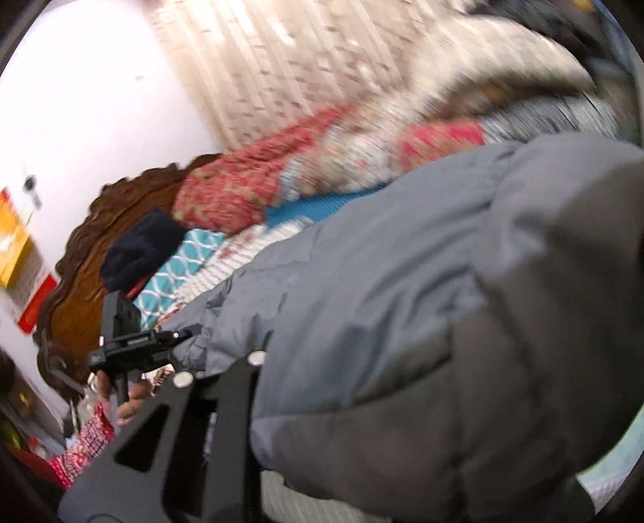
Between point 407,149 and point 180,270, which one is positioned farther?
point 180,270

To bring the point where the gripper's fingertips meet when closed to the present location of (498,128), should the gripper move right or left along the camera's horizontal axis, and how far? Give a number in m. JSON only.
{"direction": "right", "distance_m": 0.444}

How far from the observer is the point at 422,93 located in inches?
23.37

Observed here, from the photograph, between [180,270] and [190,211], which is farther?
[190,211]

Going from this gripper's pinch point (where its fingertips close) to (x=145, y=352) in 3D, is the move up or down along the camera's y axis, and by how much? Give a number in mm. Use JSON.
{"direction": "down", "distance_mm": 85}

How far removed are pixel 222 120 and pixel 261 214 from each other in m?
0.985

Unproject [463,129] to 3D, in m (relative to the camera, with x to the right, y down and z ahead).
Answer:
(0.361, -0.328, 0.506)

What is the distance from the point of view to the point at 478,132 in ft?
1.579

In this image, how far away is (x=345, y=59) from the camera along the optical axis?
0.923 metres

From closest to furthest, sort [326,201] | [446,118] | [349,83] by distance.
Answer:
[446,118]
[326,201]
[349,83]

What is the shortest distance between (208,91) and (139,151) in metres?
0.606

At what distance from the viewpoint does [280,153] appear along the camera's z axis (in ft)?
3.612

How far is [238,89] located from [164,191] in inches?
30.04

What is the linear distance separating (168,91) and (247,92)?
654 millimetres

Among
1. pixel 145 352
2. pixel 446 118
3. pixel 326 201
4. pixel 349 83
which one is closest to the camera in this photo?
pixel 145 352

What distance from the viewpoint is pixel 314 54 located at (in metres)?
0.945

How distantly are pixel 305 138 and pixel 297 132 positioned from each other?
79 millimetres

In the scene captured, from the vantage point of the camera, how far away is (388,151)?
0.629 m

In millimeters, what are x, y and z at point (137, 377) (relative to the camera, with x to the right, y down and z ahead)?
(-227, 148, 210)

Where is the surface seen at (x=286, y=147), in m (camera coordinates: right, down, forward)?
(-0.176, -0.514, 1.085)

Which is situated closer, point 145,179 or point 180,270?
point 180,270

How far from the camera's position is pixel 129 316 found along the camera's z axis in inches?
9.47

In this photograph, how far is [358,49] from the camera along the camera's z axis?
863 millimetres

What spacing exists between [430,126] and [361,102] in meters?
0.593

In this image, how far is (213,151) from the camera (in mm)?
1526

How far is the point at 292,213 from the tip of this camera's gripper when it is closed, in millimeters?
738

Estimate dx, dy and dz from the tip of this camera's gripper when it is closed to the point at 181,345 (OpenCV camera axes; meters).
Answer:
(-0.192, 0.082, 0.148)
